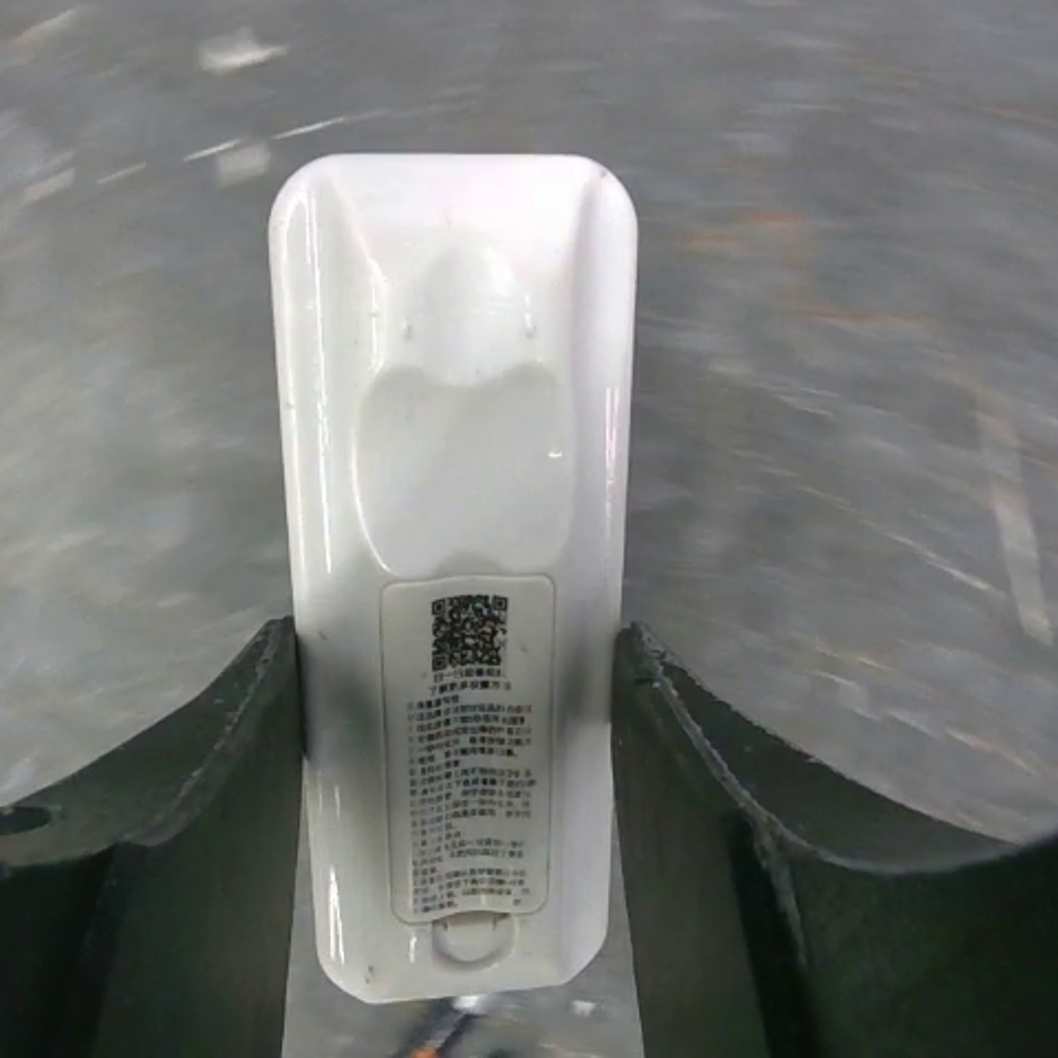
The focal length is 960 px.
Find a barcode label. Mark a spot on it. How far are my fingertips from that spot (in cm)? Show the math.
Where the fingertips would meet: at (465, 639), depth ~ 15.0 cm
Barcode label: at (463, 627), depth ~ 12.9 cm
Ahead = object depth - fingertip depth = 12.9 - 15.0 = -2.1 cm
Right of the fingertips ~ 0.0 cm
Down from the fingertips ~ -0.4 cm
Distance = sqrt(ahead**2 + right**2 + down**2) = sqrt((-2.1)**2 + 0.0**2 + (-0.4)**2) = 2.1 cm
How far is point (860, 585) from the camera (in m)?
0.249
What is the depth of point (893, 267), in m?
0.247
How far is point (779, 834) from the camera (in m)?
0.069
